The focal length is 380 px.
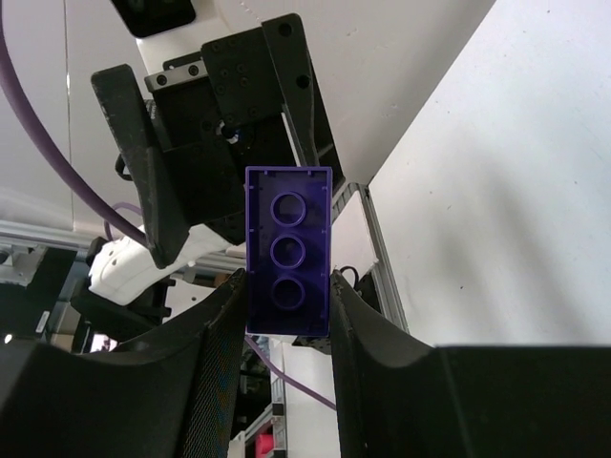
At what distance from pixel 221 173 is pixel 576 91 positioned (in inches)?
14.79

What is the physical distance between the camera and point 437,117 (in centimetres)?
58.7

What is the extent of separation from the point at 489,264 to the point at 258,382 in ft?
8.79

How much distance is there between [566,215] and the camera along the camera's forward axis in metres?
0.36

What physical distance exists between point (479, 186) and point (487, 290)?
0.441ft

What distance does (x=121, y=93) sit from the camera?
0.653ft

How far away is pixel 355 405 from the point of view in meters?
0.07

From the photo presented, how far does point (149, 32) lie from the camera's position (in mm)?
223

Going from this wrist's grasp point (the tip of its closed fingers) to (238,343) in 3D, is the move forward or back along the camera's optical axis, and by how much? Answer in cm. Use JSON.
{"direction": "back", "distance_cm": 3.1}

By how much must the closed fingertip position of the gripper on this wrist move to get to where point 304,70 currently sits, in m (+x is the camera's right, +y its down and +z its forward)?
(0.005, -0.106, 0.052)

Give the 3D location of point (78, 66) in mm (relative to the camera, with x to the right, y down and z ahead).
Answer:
(-352, -261, 573)

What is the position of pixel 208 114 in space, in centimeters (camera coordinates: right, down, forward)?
(-6.1, -7.6, 23.5)

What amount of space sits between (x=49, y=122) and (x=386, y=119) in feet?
1.98

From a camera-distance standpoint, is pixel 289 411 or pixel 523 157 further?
pixel 289 411

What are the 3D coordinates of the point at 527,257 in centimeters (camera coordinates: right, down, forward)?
(23.6, 2.4, 39.6)

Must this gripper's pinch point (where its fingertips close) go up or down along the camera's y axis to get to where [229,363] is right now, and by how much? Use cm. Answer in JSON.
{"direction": "down", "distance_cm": 2.0}

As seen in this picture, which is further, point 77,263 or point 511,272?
point 77,263

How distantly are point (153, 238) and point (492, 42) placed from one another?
537 millimetres

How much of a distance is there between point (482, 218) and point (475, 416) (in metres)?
0.48

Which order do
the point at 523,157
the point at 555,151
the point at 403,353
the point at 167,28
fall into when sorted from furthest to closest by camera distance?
the point at 523,157 → the point at 555,151 → the point at 167,28 → the point at 403,353

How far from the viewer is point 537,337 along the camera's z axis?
1.211 feet

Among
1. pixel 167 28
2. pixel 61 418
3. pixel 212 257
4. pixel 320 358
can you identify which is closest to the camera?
pixel 61 418

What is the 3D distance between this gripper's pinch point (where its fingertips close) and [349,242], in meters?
0.64

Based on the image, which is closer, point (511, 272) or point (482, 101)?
point (511, 272)

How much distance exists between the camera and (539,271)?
1.243ft

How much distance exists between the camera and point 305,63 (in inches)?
7.97

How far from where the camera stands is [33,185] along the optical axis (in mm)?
731
